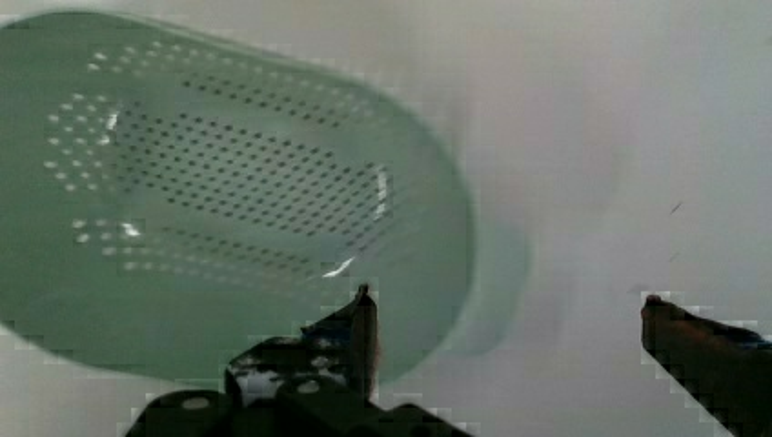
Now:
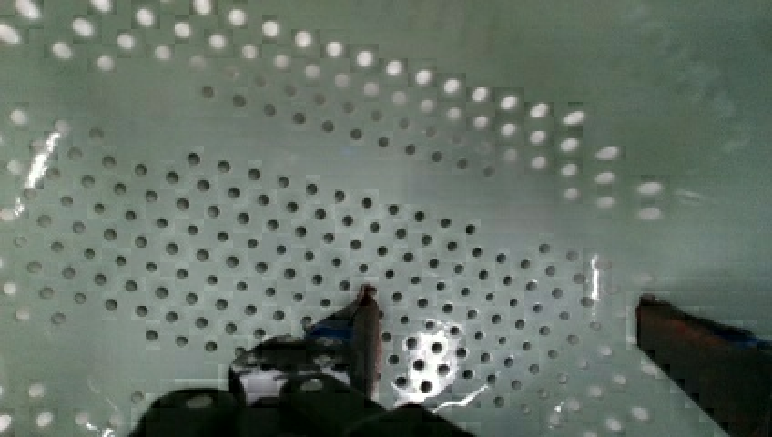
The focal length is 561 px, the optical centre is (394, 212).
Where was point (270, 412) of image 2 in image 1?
on the gripper
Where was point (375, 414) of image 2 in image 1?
on the gripper
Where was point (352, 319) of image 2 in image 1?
on the gripper
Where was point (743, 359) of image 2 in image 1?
on the gripper
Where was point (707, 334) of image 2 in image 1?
on the gripper
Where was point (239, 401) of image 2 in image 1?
on the gripper
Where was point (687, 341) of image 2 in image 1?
on the gripper
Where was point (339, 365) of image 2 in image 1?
on the gripper
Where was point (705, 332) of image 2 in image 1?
on the gripper
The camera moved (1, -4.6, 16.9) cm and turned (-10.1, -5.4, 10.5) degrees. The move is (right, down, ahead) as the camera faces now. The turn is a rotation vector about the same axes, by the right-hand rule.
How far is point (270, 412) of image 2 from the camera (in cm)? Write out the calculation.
In image 1: it moves with the camera, so can't triangulate
Depth ≈ 10.3 cm
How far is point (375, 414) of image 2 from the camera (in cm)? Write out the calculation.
In image 1: it moves with the camera, so can't triangulate
Depth ≈ 9.1 cm
